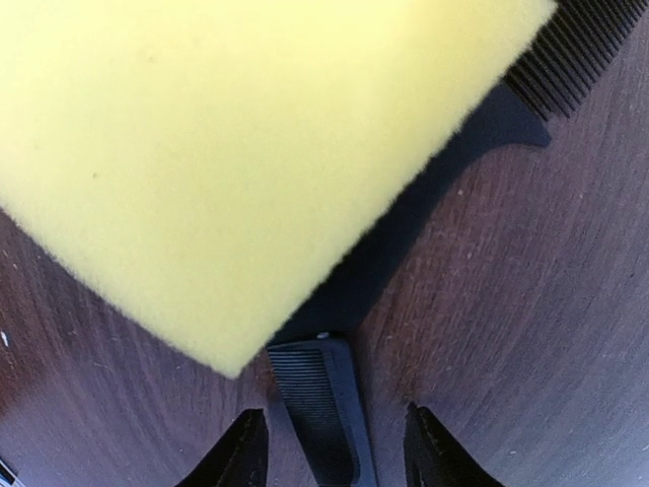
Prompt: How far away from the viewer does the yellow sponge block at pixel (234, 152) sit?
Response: About 36 mm.

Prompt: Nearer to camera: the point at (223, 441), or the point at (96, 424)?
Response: The point at (223, 441) is in front.

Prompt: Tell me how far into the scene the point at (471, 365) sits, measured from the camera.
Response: Its depth is about 89 mm.

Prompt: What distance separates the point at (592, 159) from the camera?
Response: Roughly 63 mm.

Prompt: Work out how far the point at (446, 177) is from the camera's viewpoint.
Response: The depth is 67 mm.

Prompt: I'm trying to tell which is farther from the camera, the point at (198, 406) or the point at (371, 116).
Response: That's the point at (198, 406).

